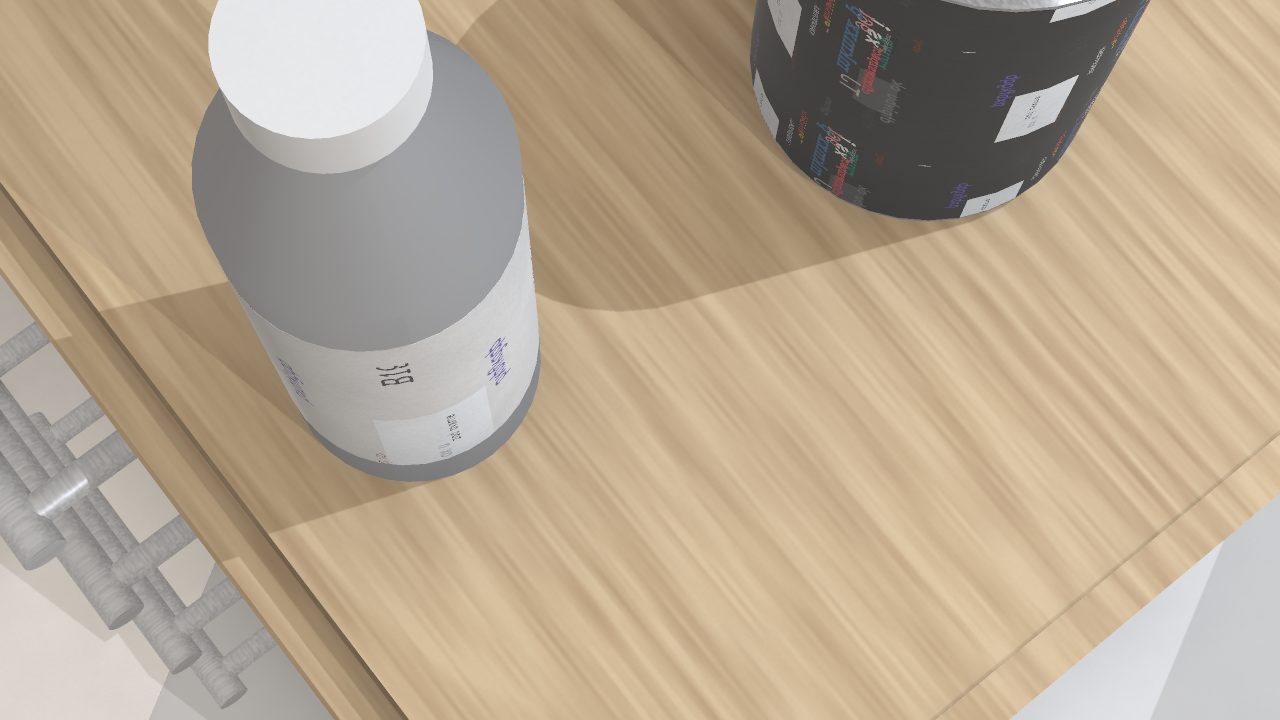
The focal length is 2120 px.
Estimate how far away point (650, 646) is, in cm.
42.7
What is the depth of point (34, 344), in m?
0.66
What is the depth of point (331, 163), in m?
0.30
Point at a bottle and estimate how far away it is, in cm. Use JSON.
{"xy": [372, 228], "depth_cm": 31.5}
